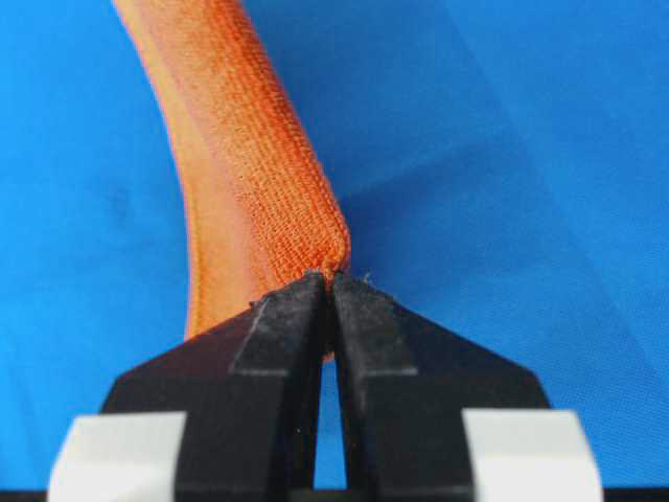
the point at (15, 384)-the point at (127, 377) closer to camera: The point at (127, 377)
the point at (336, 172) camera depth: 0.323 m
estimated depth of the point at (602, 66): 0.328 m
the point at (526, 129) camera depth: 0.321 m
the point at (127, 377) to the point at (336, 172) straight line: 0.247 m
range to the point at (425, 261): 0.306 m
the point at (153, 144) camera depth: 0.327 m
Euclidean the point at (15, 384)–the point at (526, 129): 0.262 m
